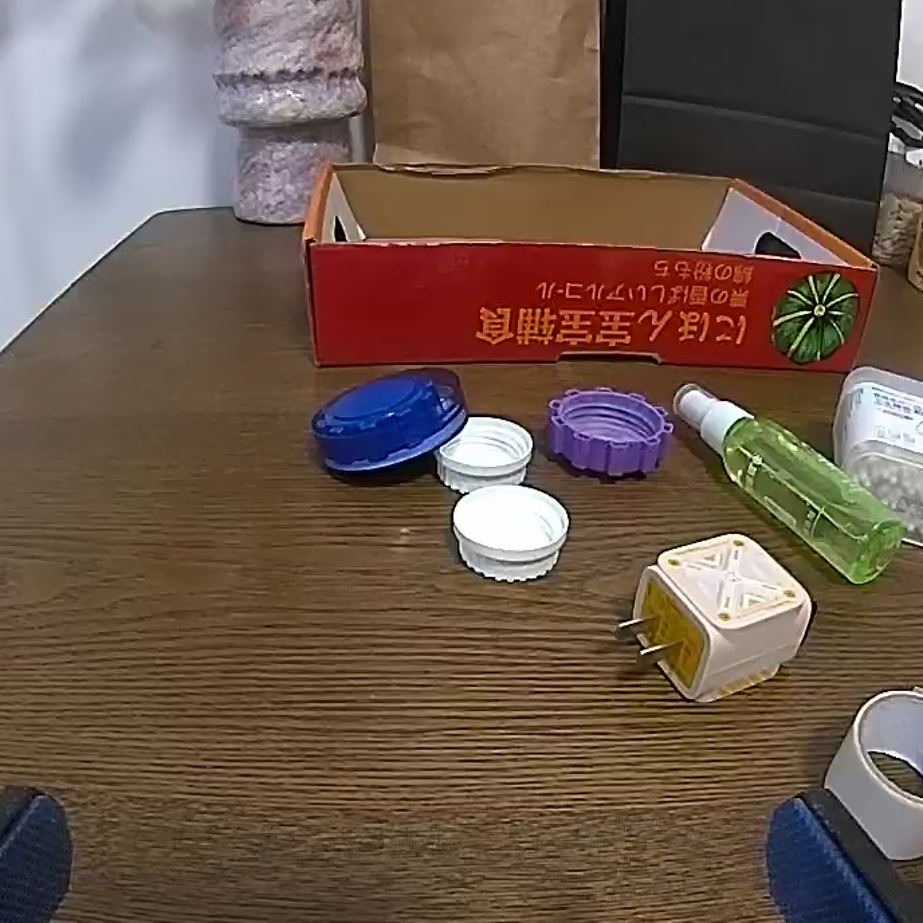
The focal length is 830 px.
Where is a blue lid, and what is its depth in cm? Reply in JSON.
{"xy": [395, 417], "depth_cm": 32.9}
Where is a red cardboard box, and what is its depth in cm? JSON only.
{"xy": [424, 260], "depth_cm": 39.7}
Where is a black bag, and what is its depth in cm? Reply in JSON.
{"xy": [753, 18], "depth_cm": 54.1}
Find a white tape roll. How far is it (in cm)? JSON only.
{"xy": [916, 727], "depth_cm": 21.5}
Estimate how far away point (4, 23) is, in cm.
64.1
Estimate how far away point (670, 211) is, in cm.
59.9
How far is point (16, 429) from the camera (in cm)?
38.7
